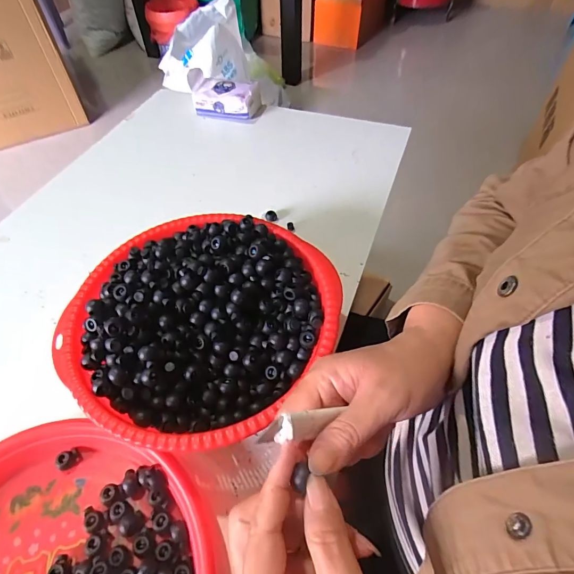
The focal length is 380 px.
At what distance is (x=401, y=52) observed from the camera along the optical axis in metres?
2.15

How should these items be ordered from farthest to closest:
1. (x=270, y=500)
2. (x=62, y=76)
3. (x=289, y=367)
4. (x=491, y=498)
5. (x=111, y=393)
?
1. (x=62, y=76)
2. (x=289, y=367)
3. (x=111, y=393)
4. (x=270, y=500)
5. (x=491, y=498)

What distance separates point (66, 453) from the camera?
330 millimetres

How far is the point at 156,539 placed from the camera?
0.30m

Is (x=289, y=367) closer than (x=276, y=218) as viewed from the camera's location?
Yes

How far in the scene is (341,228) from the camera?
0.51 m

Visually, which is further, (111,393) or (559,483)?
(111,393)

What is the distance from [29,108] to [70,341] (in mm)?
1652

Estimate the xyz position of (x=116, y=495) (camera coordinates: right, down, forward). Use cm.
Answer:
(-14.3, 17.3, 31.3)

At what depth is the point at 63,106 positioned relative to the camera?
1545 mm

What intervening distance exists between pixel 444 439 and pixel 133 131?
68.5 centimetres

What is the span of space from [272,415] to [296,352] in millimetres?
74

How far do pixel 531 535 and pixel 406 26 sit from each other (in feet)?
8.31

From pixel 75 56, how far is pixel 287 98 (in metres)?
1.44

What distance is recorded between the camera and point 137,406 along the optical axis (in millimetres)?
300

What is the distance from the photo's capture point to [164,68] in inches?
53.39

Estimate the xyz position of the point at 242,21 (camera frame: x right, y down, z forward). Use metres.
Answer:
(-0.242, -1.431, 1.965)

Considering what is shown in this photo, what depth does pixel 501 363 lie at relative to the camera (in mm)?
202

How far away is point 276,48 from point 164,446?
2.63 meters

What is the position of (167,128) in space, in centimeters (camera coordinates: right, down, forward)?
(-22.4, -29.7, 68.2)

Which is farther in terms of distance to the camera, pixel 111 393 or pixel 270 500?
pixel 111 393

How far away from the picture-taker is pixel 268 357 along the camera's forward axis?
0.34 meters

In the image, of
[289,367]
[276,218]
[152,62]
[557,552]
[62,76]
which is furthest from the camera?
[152,62]
